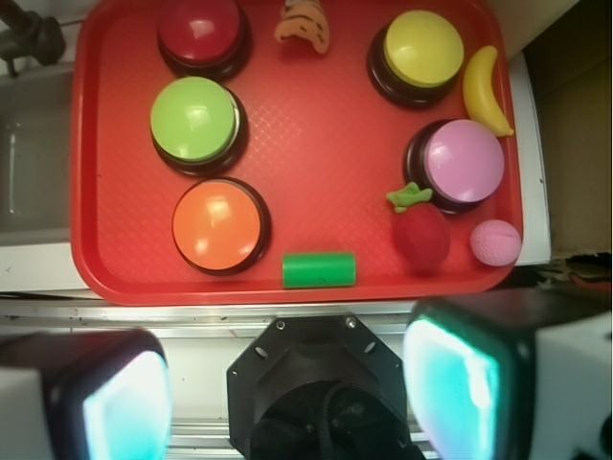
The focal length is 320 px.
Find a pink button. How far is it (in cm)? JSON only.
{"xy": [465, 157], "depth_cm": 26.2}
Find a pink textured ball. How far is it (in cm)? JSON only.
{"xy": [494, 239], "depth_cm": 25.9}
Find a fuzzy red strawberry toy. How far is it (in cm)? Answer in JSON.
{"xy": [420, 227], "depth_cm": 25.5}
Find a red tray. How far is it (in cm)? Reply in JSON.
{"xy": [322, 158], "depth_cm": 29.4}
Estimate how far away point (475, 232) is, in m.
0.28
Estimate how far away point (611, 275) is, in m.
0.26
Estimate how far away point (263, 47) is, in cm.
29.5
